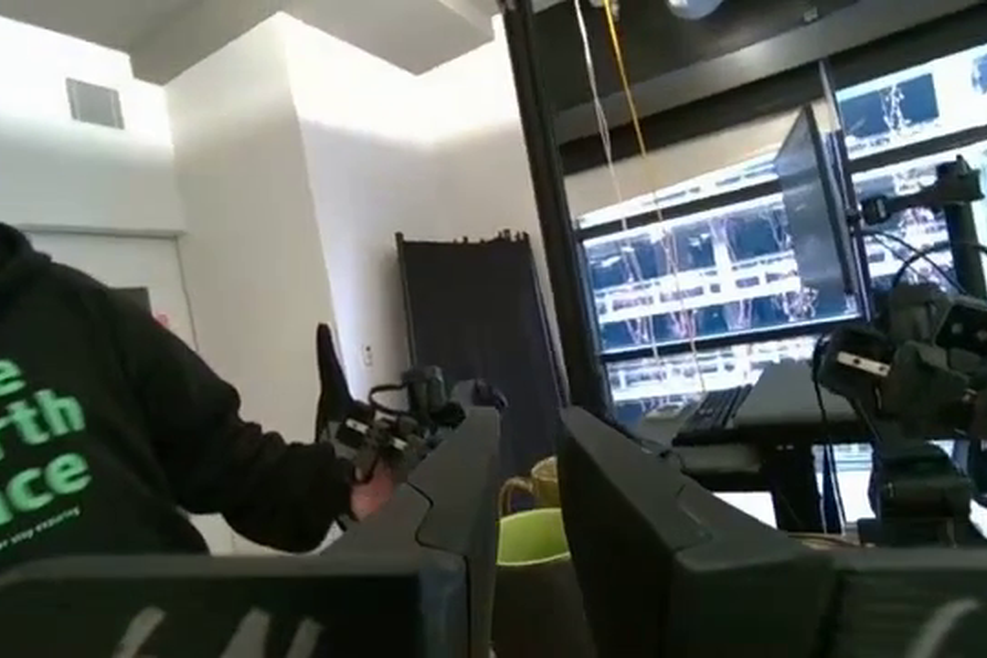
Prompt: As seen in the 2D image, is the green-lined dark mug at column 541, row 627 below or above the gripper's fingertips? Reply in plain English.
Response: The green-lined dark mug at column 541, row 627 appears below the gripper's fingertips in the 2D image.

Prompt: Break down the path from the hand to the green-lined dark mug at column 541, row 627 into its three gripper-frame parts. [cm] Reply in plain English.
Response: It's 2.5 cm to the right, 21.6 cm down and 15.6 cm forward.

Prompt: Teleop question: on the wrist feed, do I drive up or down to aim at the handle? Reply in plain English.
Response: Shift down, then it points at the handle.

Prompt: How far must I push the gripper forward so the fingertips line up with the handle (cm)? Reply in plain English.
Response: I'd say 35.7 cm.

